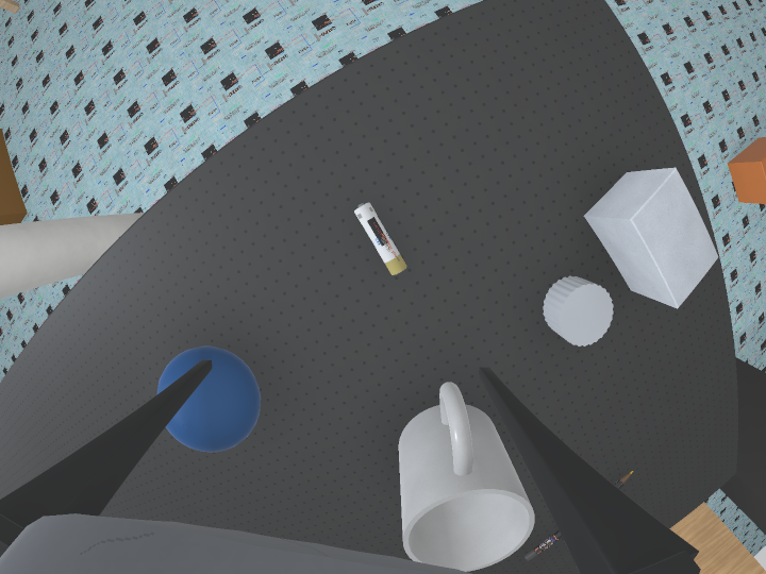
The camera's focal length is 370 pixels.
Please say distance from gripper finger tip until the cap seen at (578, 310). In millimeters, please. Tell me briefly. The gap is 151 mm.
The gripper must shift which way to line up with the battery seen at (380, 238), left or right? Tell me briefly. I'm going with right.
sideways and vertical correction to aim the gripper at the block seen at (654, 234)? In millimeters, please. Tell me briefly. Go 164 mm to the right and 49 mm up.
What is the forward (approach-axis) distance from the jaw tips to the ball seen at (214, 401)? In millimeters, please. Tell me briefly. 44 mm along the approach axis.
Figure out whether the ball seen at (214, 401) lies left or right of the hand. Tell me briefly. Left, judging by the image.
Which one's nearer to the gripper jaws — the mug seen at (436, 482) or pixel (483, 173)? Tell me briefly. That's the mug seen at (436, 482).
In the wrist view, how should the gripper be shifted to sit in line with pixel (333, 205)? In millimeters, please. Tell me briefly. Move the gripper 12 mm to the left and 57 mm up.
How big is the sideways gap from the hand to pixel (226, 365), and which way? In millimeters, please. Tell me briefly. 73 mm to the left or so.
